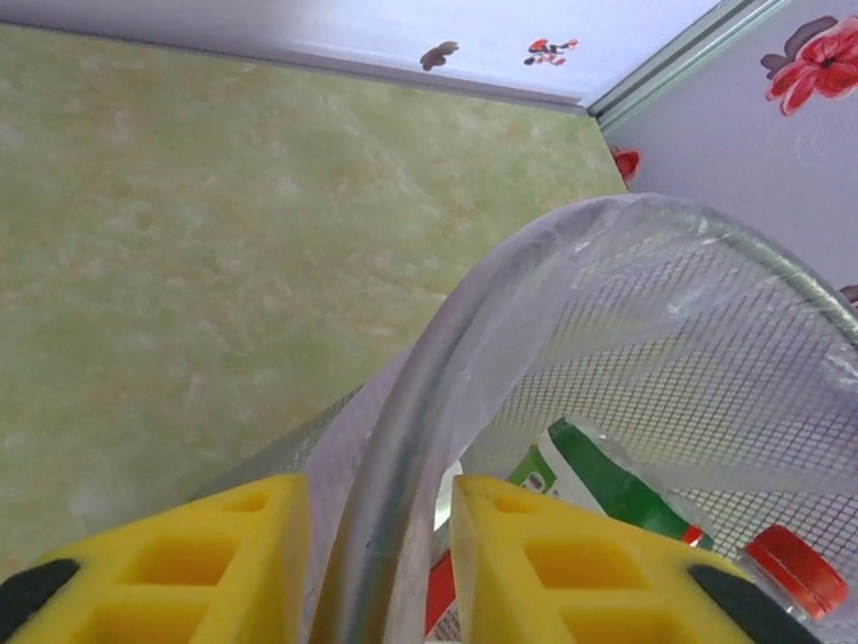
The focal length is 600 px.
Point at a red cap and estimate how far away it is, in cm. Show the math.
Position in the image: (819, 590)
Edges: (782, 586), (816, 551)
Size in pixels = sqrt((816 - 782)**2 + (586 - 551)**2) = 49 px
Physical size ~ 1.7 cm
Depth = focal length * physical size / size in pixels = 600 * 1.7 / 49 = 20.8 cm
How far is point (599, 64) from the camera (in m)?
0.694
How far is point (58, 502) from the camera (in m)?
0.296
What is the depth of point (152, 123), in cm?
41.2
